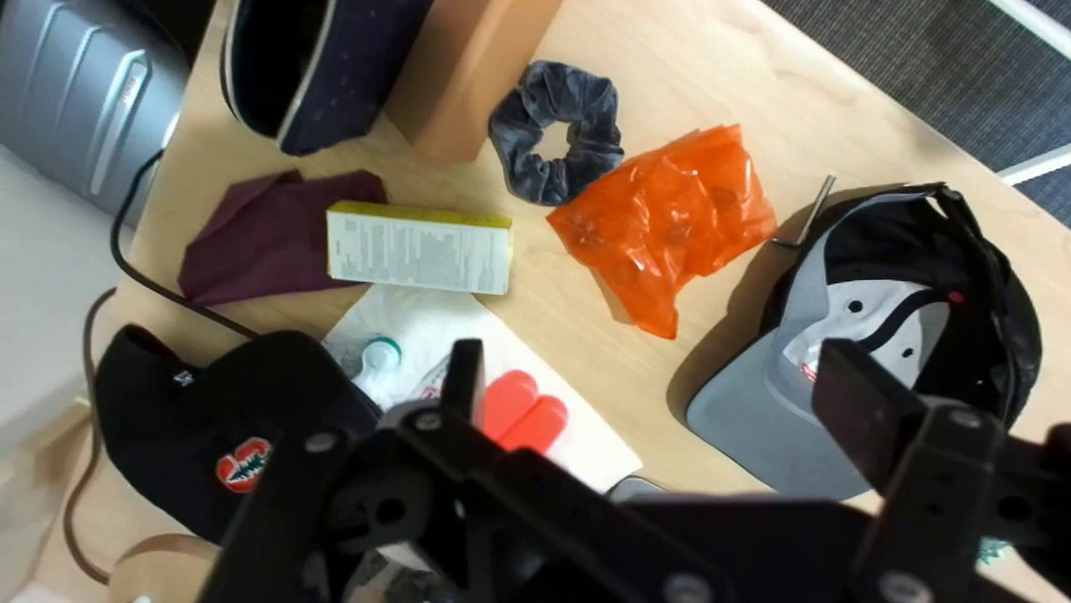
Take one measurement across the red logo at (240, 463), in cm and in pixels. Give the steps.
Real span ≈ 5.0 cm
Edge pixels: (227, 488), (256, 437)
Span in the image = √((256 − 227)² + (488 − 437)²) = 59 px
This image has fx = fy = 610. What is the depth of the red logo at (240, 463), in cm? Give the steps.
Depth = focal length × real span ÷ span in the image = 610 × 5.0 ÷ 59 = 51.7 cm
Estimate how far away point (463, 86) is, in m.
0.376
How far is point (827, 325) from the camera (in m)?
0.475
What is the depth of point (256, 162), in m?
0.464
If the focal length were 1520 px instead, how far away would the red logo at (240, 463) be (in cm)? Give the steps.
Depth = focal length × real span ÷ span in the image = 1520 × 5.0 ÷ 59 = 128.8 cm
